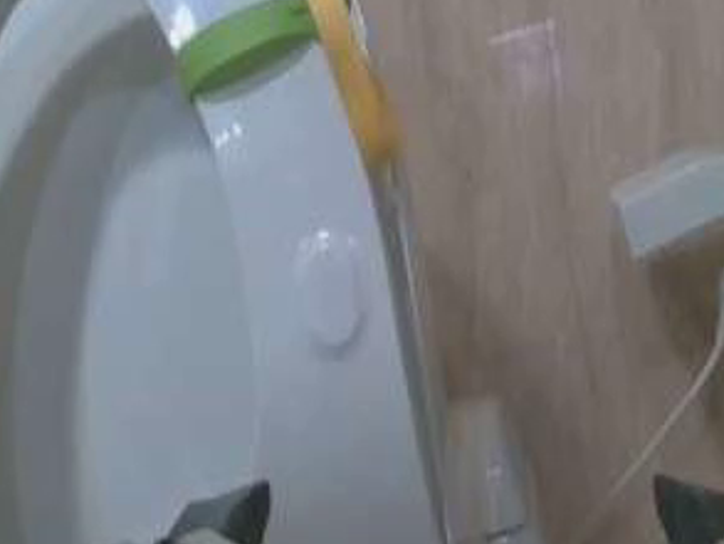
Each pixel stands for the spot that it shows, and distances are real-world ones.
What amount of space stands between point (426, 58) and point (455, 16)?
43 mm

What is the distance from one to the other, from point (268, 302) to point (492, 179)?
16.25 inches

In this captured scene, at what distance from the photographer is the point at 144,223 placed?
0.569m

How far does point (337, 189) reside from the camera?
44.5 centimetres

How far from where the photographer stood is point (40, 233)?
0.563 m

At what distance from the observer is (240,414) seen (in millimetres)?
549

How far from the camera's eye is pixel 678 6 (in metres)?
0.768

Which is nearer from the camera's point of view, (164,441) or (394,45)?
(164,441)

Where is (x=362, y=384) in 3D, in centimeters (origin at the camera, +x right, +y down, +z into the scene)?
(0.0, 4.4, 43.6)

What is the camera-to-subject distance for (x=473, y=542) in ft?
1.855

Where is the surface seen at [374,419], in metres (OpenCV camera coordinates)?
(0.007, 0.058, 0.435)

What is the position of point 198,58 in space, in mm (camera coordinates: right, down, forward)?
(-91, -91, 463)

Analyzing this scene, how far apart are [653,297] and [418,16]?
1.044 feet

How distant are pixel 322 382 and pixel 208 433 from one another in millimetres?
145

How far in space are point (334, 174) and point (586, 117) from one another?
42.6 centimetres

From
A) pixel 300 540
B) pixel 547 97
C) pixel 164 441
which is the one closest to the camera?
pixel 300 540

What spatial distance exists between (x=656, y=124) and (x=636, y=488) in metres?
0.274

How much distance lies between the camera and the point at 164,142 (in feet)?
1.865

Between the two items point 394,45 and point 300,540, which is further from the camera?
point 394,45

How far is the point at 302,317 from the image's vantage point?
445 mm

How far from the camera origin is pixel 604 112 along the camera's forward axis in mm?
787

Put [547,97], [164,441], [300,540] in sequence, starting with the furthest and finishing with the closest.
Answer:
[547,97], [164,441], [300,540]
